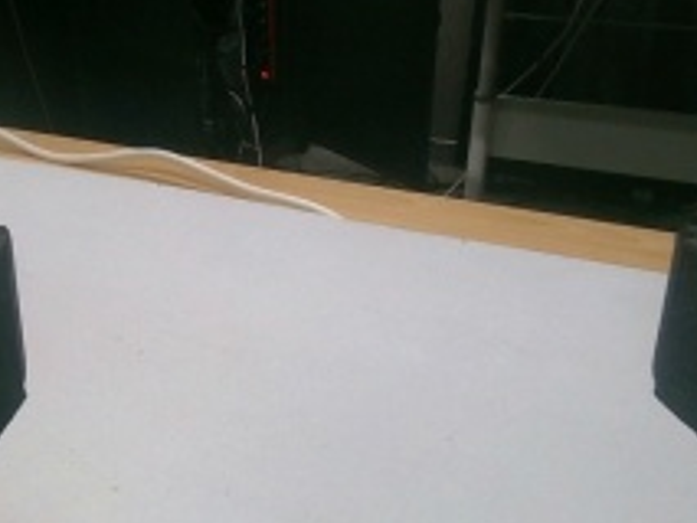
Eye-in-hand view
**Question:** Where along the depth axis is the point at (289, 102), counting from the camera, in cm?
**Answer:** The camera is 234.9 cm from the point at (289, 102).

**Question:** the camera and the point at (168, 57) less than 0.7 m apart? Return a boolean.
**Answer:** False

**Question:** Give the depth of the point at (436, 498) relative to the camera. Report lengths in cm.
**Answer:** It's roughly 24.2 cm from the lens.

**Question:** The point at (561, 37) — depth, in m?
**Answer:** 2.100 m.

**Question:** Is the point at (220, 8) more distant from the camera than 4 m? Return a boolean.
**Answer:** False

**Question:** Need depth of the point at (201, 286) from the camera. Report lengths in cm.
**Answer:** 35.1 cm.

